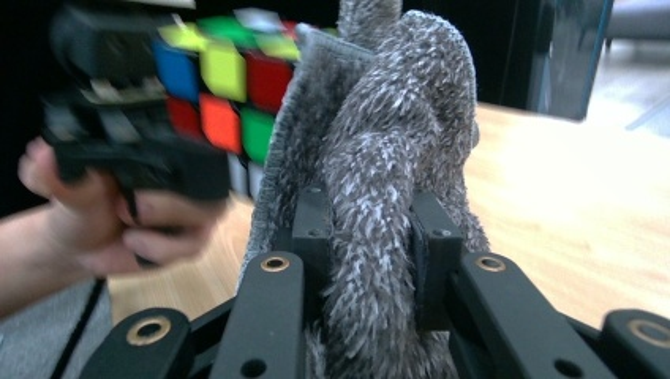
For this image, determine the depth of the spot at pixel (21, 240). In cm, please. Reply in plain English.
About 22.3 centimetres from the camera.
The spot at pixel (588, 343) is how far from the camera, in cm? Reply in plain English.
6.2 centimetres or so.
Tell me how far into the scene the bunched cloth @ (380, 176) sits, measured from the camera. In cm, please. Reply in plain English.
The camera is 8.6 centimetres from the bunched cloth @ (380, 176).
